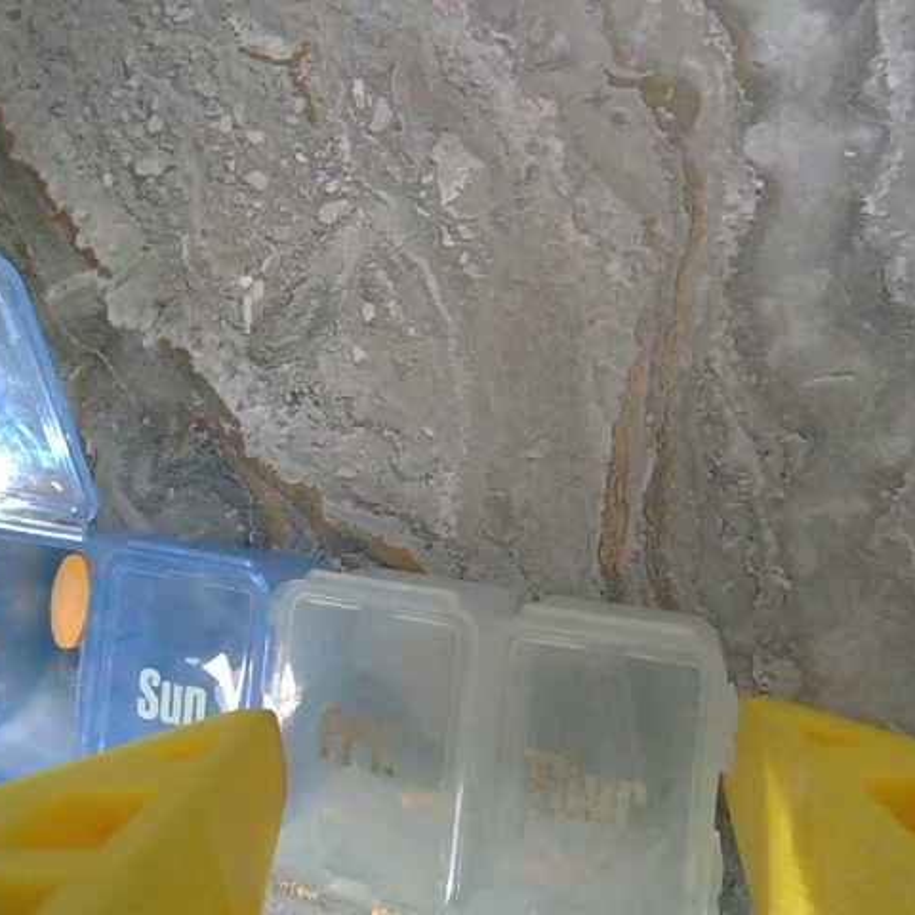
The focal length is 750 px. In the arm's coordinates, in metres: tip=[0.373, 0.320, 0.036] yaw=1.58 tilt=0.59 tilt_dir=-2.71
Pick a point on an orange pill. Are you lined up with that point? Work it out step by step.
Orange pill: pixel (69, 601)
Spot straight below the gripper: (504, 740)
Offset right in the picture ≈ -0.073 m
Offset up in the picture ≈ 0.016 m
Picture right, in the arm's axes = (cos(yaw), sin(yaw)) = (cos(1.58), sin(1.58)) = (-0.009, 1.000)
Picture up, in the arm's axes = (-sin(yaw), cos(yaw)) = (-1.000, -0.009)
Move = offset right * picture right + offset up * picture up = -0.073 * (-0.009, 1.000) + 0.016 * (-1.000, -0.009) = (-0.015, -0.073) m
New position = tip + move = (0.373, 0.320) + (-0.015, -0.073) = (0.358, 0.247) m
Length of the move = sqrt((-0.015)^2 + (-0.073)^2) = 0.075 m
Lined up (within 0.02 m)? 0.075 >= 0.02, so no
